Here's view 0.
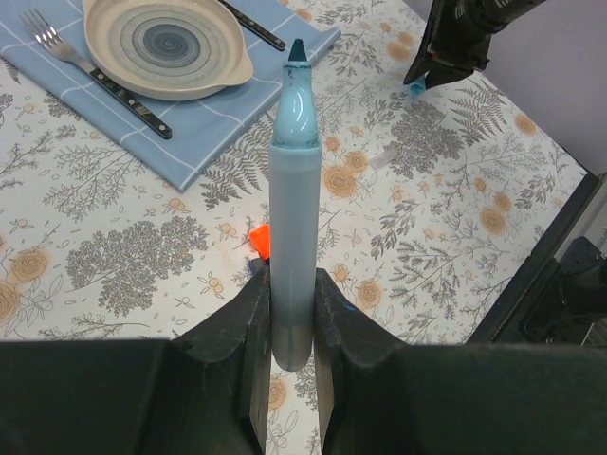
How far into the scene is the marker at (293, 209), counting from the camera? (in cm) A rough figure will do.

roughly 10 centimetres

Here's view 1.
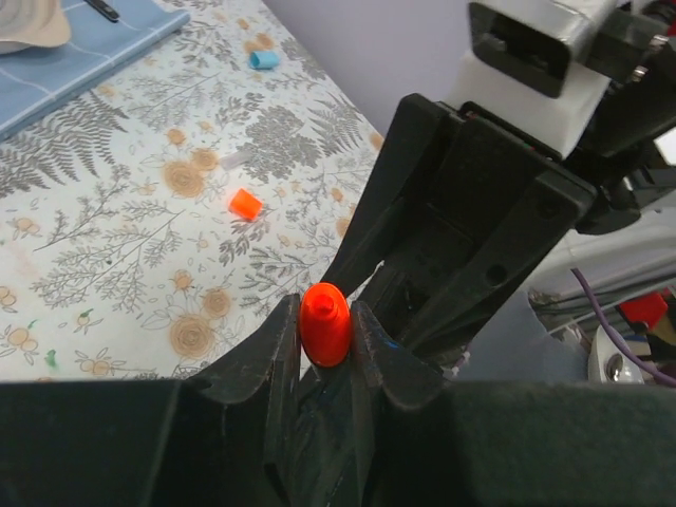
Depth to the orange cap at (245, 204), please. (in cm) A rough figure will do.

roughly 46 centimetres

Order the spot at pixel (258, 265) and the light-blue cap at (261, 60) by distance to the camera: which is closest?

the spot at pixel (258, 265)

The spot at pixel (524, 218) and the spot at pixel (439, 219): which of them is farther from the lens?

the spot at pixel (439, 219)

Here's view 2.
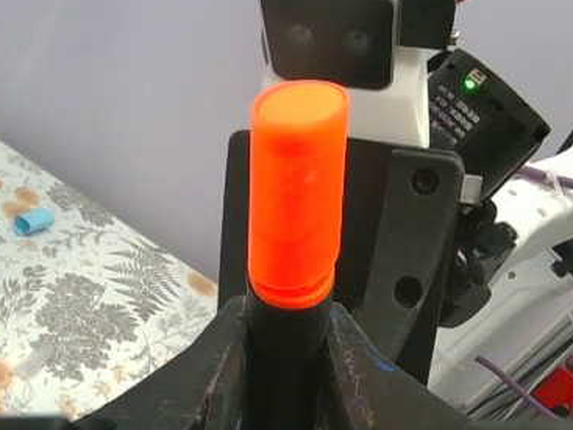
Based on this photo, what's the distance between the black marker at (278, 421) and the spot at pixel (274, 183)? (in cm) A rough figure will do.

roughly 5 centimetres

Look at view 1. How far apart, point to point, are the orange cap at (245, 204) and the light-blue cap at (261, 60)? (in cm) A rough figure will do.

roughly 25 centimetres

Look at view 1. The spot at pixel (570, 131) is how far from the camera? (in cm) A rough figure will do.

roughly 16 centimetres

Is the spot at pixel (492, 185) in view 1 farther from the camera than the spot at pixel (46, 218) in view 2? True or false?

false

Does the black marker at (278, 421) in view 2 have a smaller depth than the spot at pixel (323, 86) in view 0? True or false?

true

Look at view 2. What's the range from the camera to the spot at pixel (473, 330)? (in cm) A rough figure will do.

roughly 54 centimetres

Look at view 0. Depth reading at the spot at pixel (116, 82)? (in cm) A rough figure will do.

roughly 41 centimetres

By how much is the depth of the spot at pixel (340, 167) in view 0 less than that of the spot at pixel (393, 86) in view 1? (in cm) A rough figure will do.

23 centimetres

